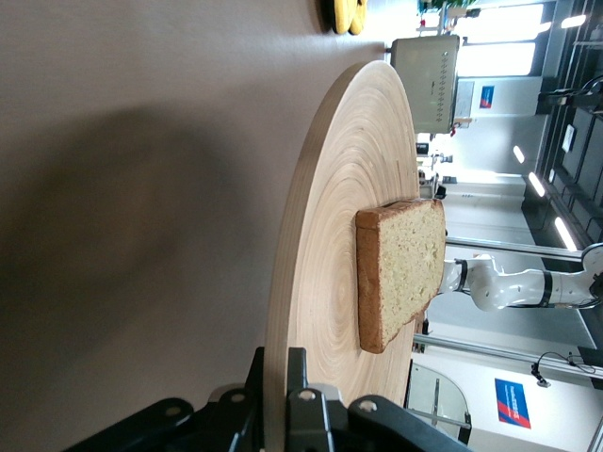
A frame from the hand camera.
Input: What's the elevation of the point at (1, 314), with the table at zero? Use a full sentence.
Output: The point at (1, 314) is 0.0 cm above the table.
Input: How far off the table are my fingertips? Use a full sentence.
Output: To bring its tips level with the table, the hand must descend 10.2 cm.
